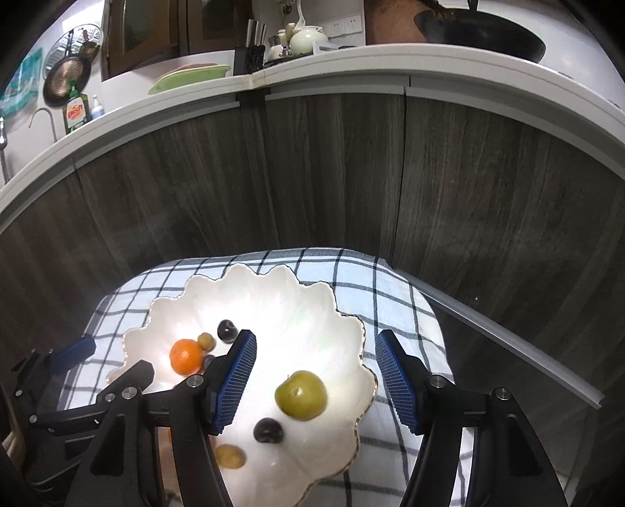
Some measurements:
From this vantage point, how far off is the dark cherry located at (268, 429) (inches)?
7.1

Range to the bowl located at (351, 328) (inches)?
8.8

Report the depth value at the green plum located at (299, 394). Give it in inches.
7.3

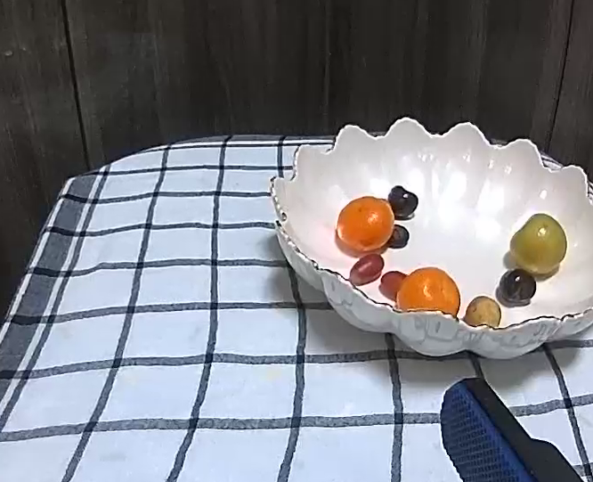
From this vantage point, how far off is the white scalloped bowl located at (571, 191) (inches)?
17.4

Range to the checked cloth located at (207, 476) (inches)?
10.9

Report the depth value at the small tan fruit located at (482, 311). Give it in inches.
14.2

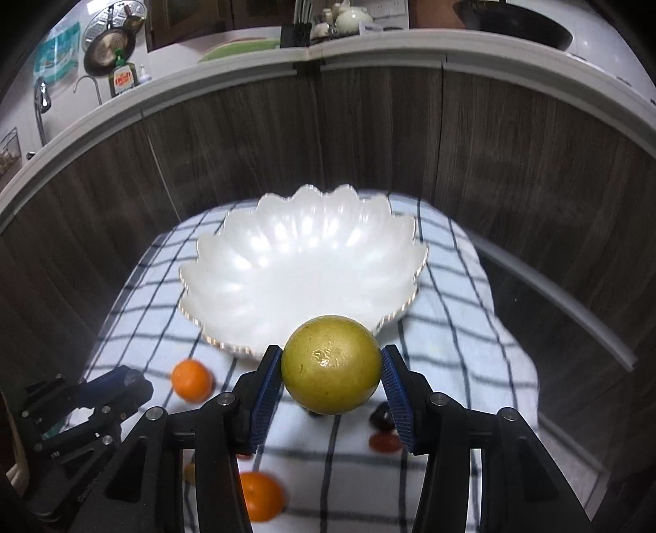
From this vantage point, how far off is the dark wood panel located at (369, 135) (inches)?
20.1

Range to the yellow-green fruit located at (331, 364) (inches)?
3.6

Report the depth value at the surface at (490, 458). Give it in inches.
2.0

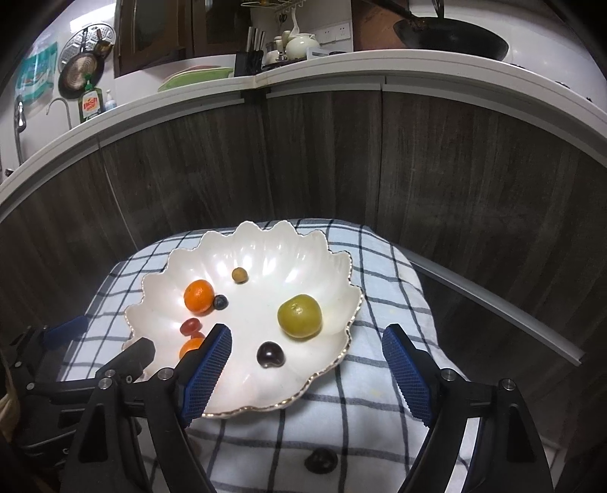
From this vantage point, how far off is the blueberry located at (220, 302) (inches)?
11.6

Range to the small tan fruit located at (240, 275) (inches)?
13.0

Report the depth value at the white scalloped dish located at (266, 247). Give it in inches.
13.6

